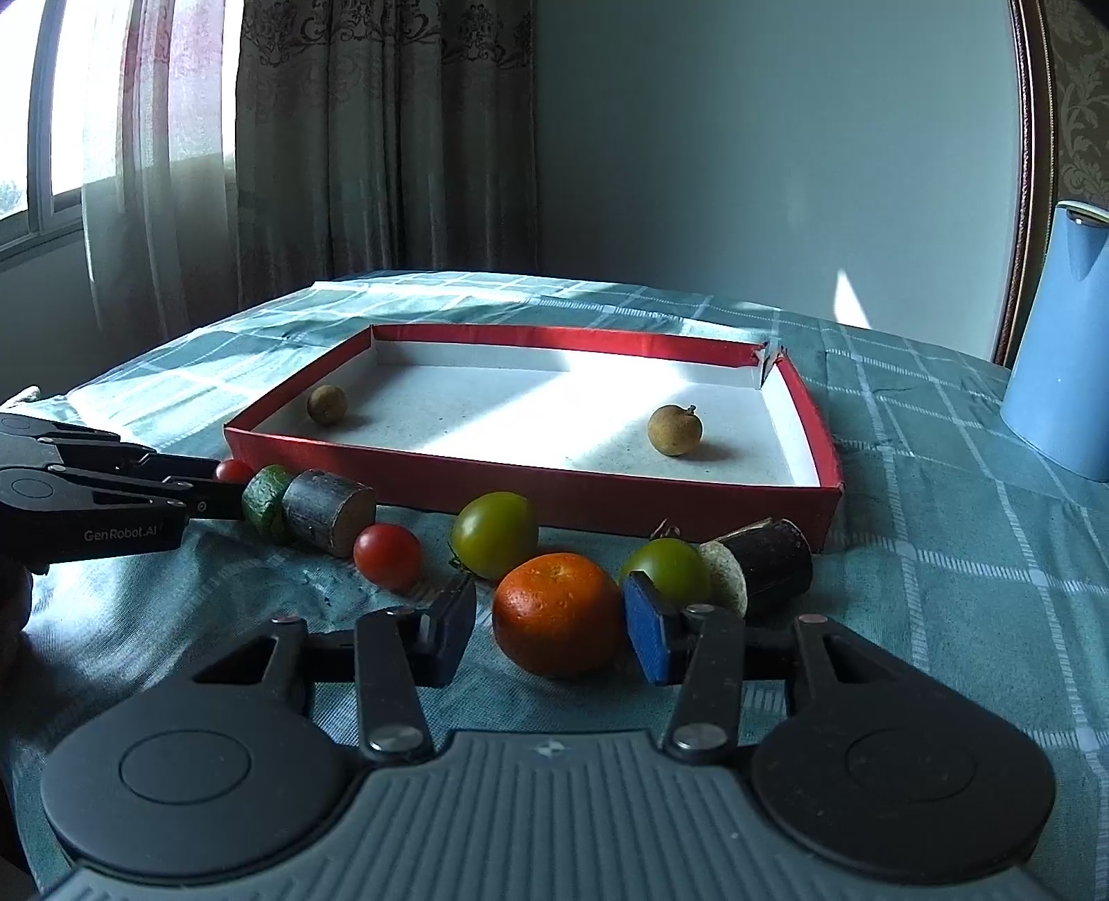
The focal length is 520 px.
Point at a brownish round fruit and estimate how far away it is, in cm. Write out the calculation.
Location: (671, 427)
Endpoints: (647, 430), (701, 430)
Apparent size = 701 - 647 = 54 px
Actual size ≈ 3.0 cm
Distance = focal length · actual size / apparent size = 520 · 3.0 / 54 = 28.9 cm
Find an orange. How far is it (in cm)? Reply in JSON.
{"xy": [556, 608], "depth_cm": 15.3}
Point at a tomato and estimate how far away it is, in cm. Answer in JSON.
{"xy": [387, 552], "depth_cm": 19.1}
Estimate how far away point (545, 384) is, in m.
0.371
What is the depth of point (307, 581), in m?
0.198
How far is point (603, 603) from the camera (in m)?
0.157
